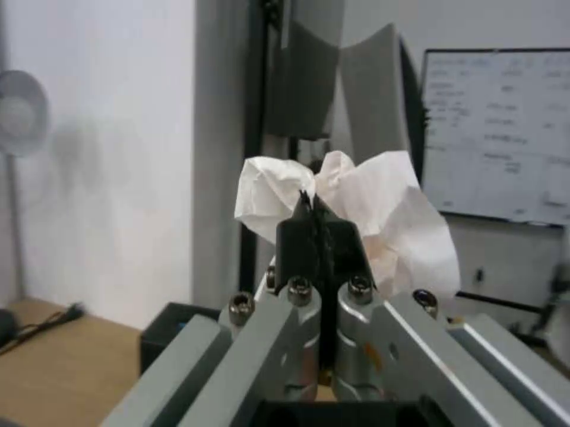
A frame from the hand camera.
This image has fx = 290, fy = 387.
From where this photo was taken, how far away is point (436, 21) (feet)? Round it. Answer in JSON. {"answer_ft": 7}
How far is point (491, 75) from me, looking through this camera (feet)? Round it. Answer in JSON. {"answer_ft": 7}
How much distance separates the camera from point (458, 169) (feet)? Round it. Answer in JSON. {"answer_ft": 8}
